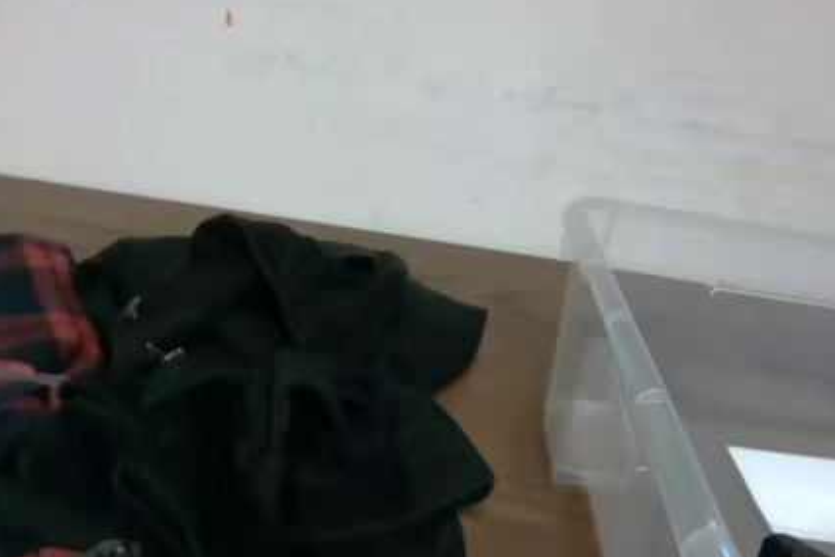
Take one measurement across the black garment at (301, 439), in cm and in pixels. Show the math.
Actual span ~ 19.6 cm
Edge pixels: (74, 380), (489, 489)
Apparent span = sqrt((489 - 74)**2 + (489 - 380)**2) = 429 px
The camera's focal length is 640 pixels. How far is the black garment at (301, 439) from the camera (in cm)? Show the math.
Depth = focal length * actual span / apparent span = 640 * 19.6 / 429 = 29.2 cm
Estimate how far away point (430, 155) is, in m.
0.574
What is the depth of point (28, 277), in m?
0.368
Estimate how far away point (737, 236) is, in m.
0.355
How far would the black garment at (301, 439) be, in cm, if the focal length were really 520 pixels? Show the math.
Depth = focal length * actual span / apparent span = 520 * 19.6 / 429 = 23.8 cm
